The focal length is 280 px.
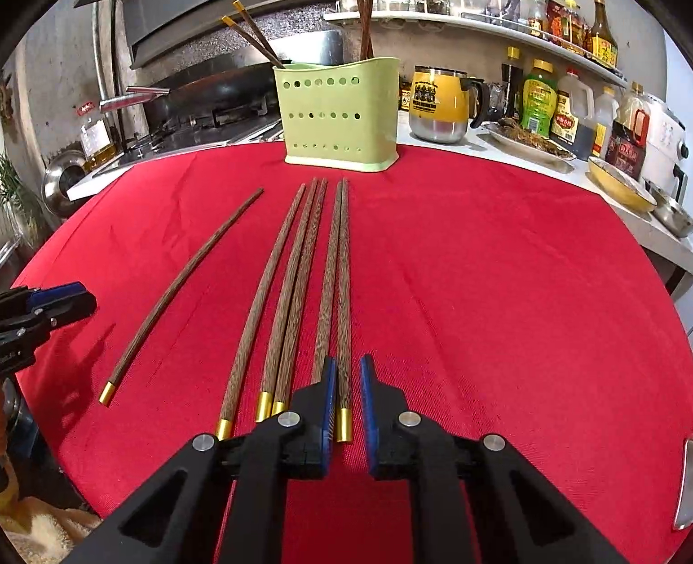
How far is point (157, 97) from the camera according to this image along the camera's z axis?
1.441 feet

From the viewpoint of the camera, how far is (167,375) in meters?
0.127

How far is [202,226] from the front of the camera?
0.236 meters

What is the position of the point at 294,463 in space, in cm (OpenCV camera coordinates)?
(-1.4, 4.8, 6.1)

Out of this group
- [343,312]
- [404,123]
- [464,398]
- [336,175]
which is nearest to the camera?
[464,398]

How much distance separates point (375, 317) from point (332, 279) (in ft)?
0.126

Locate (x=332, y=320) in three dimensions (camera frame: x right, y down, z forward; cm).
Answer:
(-0.8, 2.1, 15.3)

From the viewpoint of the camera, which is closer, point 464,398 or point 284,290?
point 464,398

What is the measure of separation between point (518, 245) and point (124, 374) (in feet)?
0.998

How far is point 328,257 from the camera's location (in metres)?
0.188

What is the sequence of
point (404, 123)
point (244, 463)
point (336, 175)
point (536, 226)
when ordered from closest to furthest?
point (244, 463), point (536, 226), point (336, 175), point (404, 123)

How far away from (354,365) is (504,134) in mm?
515

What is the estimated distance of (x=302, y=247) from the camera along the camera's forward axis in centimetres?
19.9

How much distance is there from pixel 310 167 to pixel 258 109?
465mm

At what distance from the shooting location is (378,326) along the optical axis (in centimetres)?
14.8

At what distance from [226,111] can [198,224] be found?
0.524m

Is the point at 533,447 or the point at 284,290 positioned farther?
the point at 284,290

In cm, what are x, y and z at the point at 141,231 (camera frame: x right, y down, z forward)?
(-23.3, -6.1, 24.8)

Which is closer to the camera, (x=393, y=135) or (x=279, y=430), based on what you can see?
(x=279, y=430)

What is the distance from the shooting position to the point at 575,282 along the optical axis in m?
0.164

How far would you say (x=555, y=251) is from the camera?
191 millimetres

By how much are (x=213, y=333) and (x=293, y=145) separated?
26.6 cm

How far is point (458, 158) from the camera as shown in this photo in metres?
0.339
